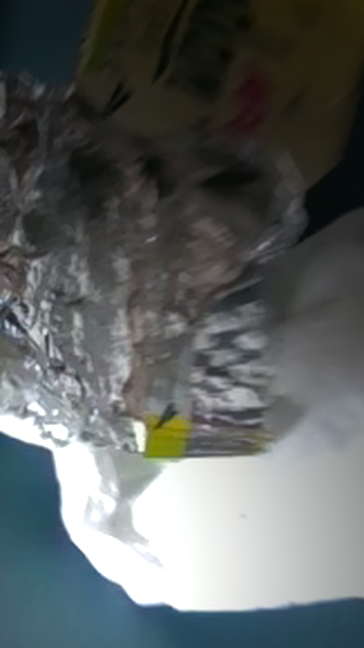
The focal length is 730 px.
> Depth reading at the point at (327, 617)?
around 15.7 cm
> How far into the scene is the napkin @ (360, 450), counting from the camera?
around 14.1 cm
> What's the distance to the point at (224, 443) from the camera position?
around 13.4 cm
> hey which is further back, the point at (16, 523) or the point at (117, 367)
the point at (16, 523)
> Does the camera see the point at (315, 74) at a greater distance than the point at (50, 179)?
yep
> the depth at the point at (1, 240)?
around 11.1 cm
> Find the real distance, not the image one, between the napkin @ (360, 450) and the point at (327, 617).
around 4.2 cm
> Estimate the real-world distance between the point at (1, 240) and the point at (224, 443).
around 5.4 cm
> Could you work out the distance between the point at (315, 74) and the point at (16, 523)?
around 10.7 cm
